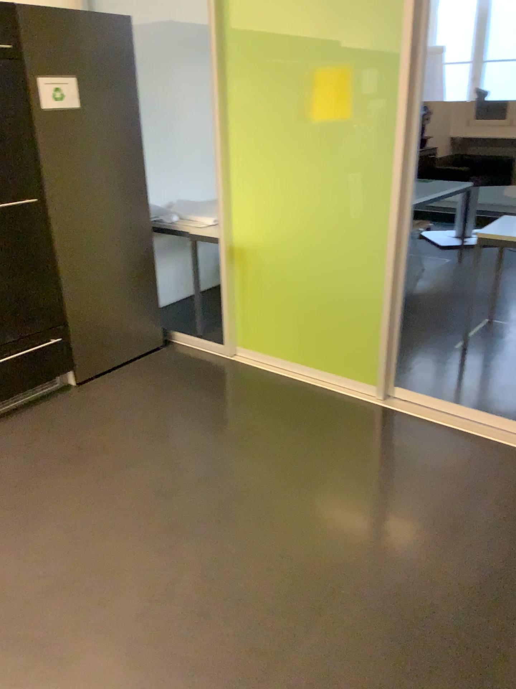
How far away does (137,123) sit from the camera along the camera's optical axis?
3188 mm

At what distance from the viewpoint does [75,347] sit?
319cm

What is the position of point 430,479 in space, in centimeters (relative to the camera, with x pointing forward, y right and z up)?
(237, 72, -59)

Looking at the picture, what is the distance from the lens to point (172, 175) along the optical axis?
4.40 m

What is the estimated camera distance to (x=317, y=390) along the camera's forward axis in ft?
10.2

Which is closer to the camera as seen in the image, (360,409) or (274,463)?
(274,463)

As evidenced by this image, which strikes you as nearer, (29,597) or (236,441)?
(29,597)

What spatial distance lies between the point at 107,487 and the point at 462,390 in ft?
6.20

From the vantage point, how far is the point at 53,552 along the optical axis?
2.01 m

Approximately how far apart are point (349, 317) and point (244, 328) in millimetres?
725

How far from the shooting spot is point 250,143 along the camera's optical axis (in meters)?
2.99

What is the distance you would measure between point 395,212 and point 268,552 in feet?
5.19

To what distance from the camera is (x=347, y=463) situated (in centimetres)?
249

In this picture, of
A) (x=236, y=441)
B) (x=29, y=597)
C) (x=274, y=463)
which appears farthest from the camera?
(x=236, y=441)

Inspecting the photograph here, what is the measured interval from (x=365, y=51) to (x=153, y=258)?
1.81 metres

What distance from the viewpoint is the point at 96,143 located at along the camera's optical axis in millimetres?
3008

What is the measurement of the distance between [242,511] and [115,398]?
1181 mm

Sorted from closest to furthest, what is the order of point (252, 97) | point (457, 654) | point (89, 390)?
point (457, 654)
point (252, 97)
point (89, 390)

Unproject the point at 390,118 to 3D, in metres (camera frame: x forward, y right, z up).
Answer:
(2.50, 0.58, 0.96)

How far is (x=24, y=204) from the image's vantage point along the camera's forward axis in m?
2.74

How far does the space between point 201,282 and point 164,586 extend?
88.9 inches

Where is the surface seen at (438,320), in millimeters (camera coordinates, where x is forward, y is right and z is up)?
(4012, 1276, 117)
